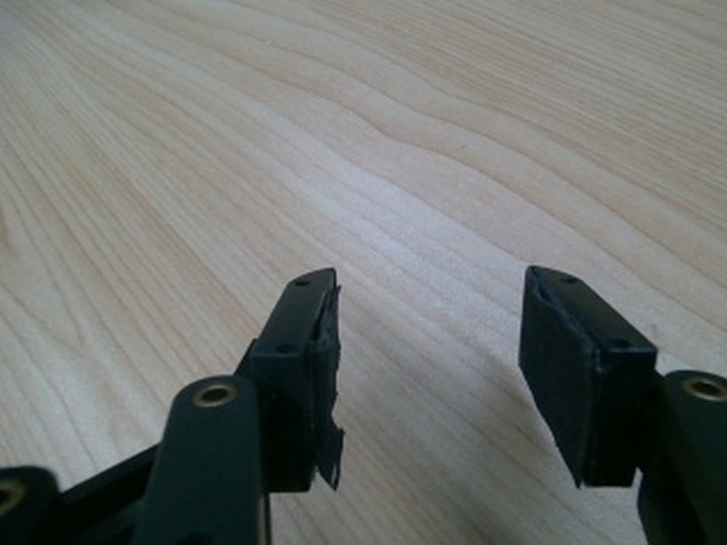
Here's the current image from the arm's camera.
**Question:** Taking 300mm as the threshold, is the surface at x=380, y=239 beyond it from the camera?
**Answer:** no

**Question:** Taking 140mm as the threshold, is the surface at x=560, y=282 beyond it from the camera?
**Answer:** no

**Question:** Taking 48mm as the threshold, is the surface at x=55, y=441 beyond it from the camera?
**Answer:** yes

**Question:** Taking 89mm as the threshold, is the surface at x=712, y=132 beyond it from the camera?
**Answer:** yes

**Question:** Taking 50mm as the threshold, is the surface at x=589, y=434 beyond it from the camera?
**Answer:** yes

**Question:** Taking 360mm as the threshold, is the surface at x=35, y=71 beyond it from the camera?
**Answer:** no

